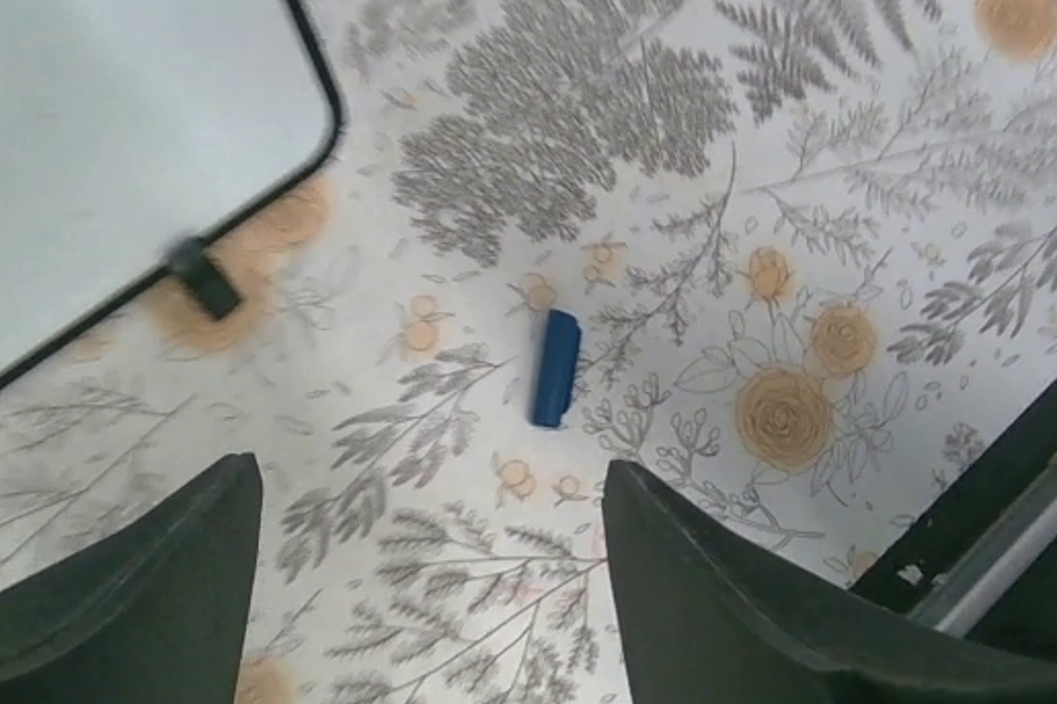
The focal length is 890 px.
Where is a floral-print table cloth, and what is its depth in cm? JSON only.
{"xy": [744, 128], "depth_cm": 35.5}
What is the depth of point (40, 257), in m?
0.256
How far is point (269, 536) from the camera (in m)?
0.303
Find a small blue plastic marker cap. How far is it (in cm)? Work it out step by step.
Position in the image: (557, 368)
Endpoints: (548, 425), (566, 312)
Size in the image = sqrt((566 - 548)^2 + (425 - 312)^2) = 114 px
True size: about 4.2 cm
Depth = focal length * true size / size in the image = 890 * 4.2 / 114 = 32.8 cm
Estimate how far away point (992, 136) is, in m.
0.373
